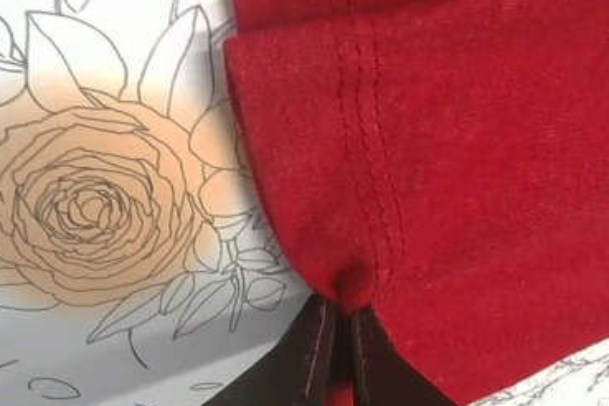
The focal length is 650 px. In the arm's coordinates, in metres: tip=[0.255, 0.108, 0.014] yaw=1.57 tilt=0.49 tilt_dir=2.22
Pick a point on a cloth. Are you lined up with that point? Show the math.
Cloth: at (558, 80)
Where the gripper would land: (333, 303)
Gap right in the picture: about 0.051 m
Gap up in the picture: about 0.048 m
Picture right, in the arm's axes = (cos(yaw), sin(yaw)) = (cos(1.57), sin(1.57)) = (0.001, 1.000)
Picture up, in the arm's axes = (-sin(yaw), cos(yaw)) = (-1.000, 0.001)
Move = gap right * picture right + gap up * picture up = 0.051 * (0.001, 1.000) + 0.048 * (-1.000, 0.001) = (-0.048, 0.051) m
New position = tip + move = (0.255, 0.108) + (-0.048, 0.051) = (0.207, 0.159) m
Length of the move = sqrt((-0.048)^2 + 0.051^2) = 0.070 m
Lined up (within 0.02 m)? 0.070 >= 0.02, so no
